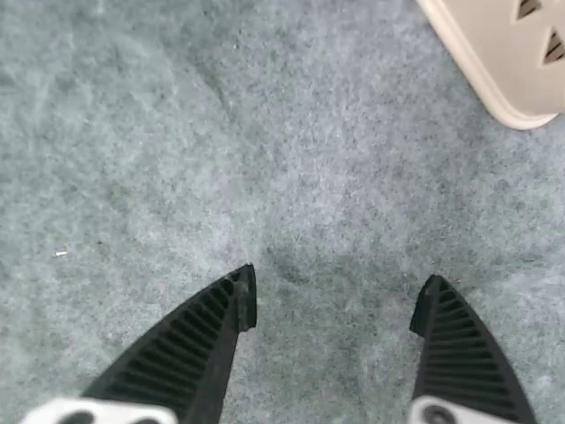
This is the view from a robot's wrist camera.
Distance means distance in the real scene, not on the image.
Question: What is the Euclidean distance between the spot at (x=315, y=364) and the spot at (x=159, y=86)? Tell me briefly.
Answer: approx 10.8cm

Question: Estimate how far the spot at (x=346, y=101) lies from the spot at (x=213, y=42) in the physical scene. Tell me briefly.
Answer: Looks like 4.8cm.

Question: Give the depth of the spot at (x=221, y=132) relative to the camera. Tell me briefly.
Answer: 13.5cm, roughly.

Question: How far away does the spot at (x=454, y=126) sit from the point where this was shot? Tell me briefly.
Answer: 15.0cm from the camera.

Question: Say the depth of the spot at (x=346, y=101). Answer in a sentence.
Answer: The spot at (x=346, y=101) sits about 14.2cm away.

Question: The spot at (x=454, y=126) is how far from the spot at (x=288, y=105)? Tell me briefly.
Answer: approx 6.2cm

